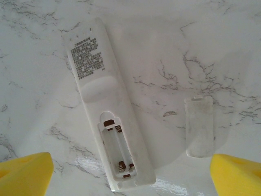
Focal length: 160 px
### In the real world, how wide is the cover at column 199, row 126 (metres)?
0.025 metres.

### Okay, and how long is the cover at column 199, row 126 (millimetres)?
60 millimetres.

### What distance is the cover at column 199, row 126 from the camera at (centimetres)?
15.2 centimetres.

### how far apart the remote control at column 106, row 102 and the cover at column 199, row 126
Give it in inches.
3.7 inches.

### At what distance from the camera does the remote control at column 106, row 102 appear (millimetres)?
163 millimetres.

